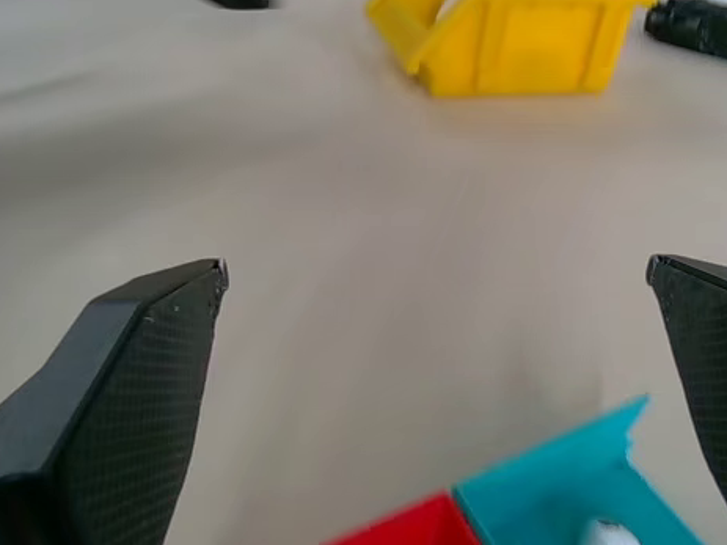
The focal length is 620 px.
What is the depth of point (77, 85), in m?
0.393
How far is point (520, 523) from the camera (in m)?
0.184
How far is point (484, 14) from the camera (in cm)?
40.1
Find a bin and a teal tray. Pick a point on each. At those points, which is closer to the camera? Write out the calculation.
Bin: pixel (564, 47), depth ≈ 44.0 cm
Teal tray: pixel (533, 506), depth ≈ 18.8 cm
Comparison: 18.8 < 44.0
Answer: teal tray
